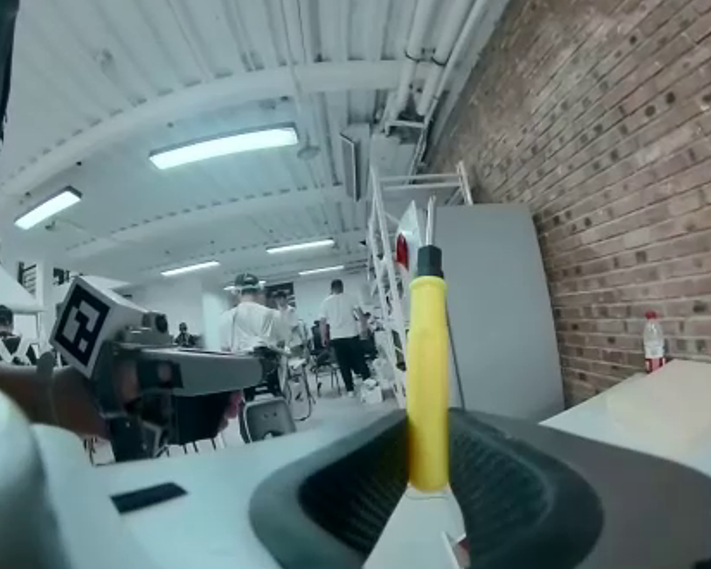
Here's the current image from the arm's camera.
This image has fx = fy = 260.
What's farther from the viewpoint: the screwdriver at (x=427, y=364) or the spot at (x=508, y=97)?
the spot at (x=508, y=97)

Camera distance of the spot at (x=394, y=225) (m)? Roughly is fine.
1.52 m

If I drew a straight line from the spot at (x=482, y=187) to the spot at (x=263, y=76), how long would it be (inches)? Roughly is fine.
66 in

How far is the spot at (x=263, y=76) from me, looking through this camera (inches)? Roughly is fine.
61 in

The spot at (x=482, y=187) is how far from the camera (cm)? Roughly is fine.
146 cm

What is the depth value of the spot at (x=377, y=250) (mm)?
2453 mm

